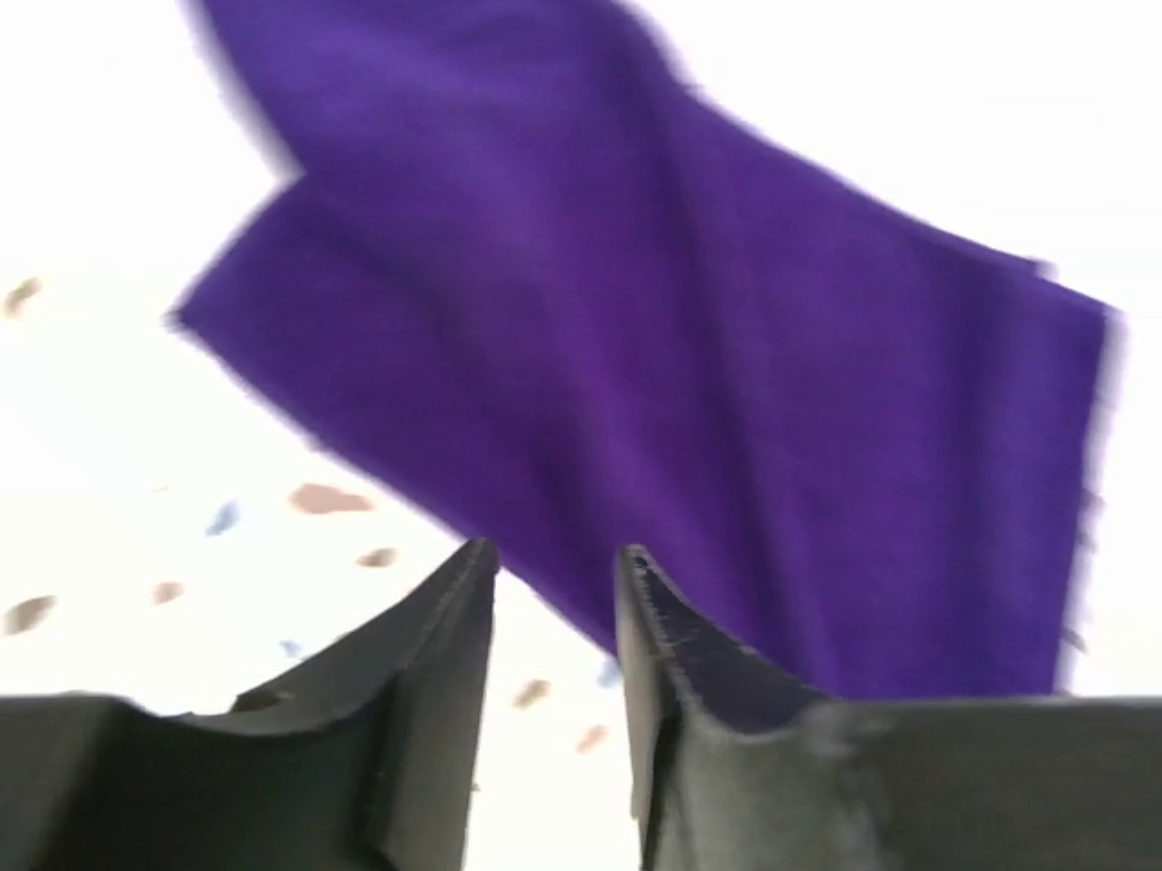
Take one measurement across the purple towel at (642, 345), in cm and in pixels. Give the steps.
Actual span ≈ 39.1 cm
Edges: (262, 110), (1062, 604)
Span in the image = √((1062 − 262)² + (604 − 110)²) = 940 px
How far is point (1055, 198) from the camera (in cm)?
32.9
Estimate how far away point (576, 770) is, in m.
0.27
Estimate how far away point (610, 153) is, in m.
0.26
